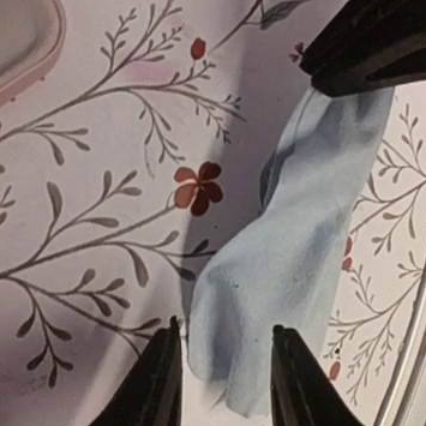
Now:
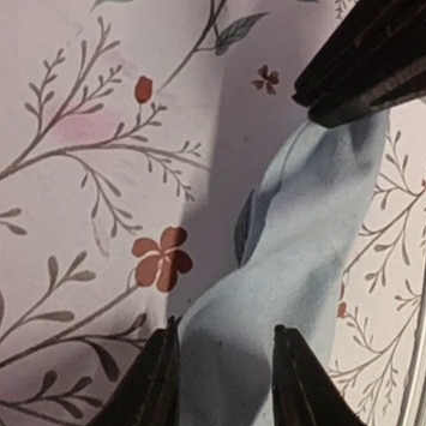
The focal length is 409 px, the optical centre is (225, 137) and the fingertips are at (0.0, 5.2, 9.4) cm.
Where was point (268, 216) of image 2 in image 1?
[282, 173]
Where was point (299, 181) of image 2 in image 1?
[310, 144]
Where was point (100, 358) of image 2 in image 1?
[134, 263]
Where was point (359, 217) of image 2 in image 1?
[362, 180]
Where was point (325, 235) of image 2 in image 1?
[331, 193]
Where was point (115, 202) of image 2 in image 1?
[166, 134]
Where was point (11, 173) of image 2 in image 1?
[83, 100]
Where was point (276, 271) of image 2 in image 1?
[288, 223]
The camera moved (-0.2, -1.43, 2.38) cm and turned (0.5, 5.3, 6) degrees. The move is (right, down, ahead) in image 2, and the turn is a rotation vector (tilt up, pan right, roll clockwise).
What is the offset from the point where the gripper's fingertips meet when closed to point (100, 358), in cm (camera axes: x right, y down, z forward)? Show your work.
In image 1: (134, 263)
Lens distortion: too large to triangulate
Estimated depth: about 9.2 cm
Right of the camera: about -3.3 cm
Down from the camera: about 5.7 cm
Offset = (right, down, depth) - fingertips = (-3.3, 5.7, 9.2) - (0.0, 5.2, 9.4) = (-3.3, 0.5, -0.2) cm
Would the fingertips close on that exact spot? maybe
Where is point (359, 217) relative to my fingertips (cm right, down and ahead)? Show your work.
In image 1: (362, 180)
Lens distortion: small
With the camera's turn undone = (362, 180) rotated by (-0.5, -5.3, -6) degrees = (325, 170)
Shift in y = 170 - 217 = -47 px
Pixels from centre = 170 - 137 = 33 px
Depth = (focal length * move down - pixels from centre * move ahead) / shift = (409 * (-1.43) - 33 * 2.38) / (-47) = (-584.87 - 78.54) / (-47) = -663.41 / (-47) = 14.1 cm
Right of the camera: about 4.8 cm
Down from the camera: about 2.9 cm
Offset = (right, down, depth) - fingertips = (4.8, 2.9, 14.1) - (0.0, 5.2, 9.4) = (4.8, -2.3, 4.7) cm
Would the fingertips close on that exact spot? no
